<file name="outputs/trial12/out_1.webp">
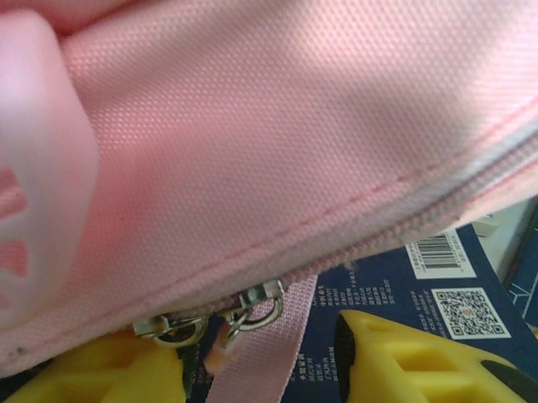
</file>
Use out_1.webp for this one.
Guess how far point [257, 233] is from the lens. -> 2.3 in
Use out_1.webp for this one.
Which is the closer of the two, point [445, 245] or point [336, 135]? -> point [336, 135]
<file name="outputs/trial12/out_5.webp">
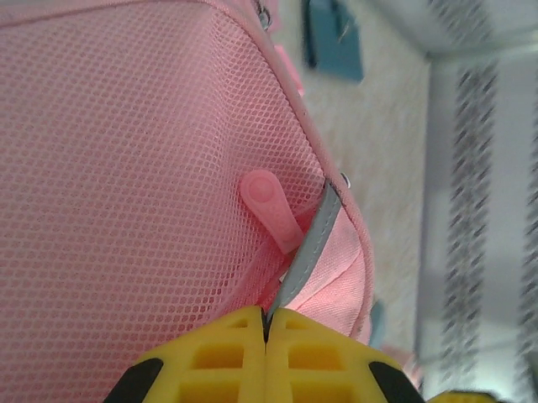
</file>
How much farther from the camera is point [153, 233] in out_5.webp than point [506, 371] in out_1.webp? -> 2.3 in
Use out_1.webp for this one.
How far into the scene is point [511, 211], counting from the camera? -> 8.6 in
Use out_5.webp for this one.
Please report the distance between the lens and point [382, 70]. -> 19.4 in
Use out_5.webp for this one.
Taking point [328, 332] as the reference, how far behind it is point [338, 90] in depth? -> 12.7 in
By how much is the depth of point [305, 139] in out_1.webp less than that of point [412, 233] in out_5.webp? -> 23.1 in
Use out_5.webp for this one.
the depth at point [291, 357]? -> 2.8 in
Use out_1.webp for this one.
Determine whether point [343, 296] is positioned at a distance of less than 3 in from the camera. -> no
